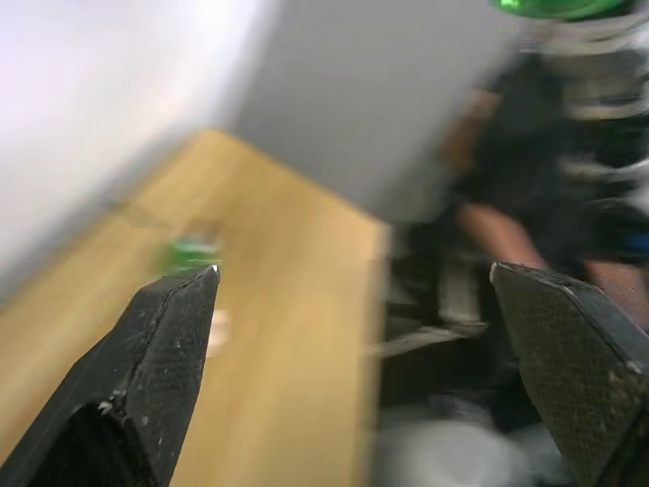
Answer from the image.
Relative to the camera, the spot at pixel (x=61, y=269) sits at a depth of 328 mm.
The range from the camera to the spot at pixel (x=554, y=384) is 77 mm.
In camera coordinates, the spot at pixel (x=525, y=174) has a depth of 782 mm.
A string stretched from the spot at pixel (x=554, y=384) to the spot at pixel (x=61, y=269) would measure 363 mm.
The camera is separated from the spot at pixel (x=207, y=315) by 91 mm.
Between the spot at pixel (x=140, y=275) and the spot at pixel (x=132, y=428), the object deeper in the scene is the spot at pixel (x=140, y=275).
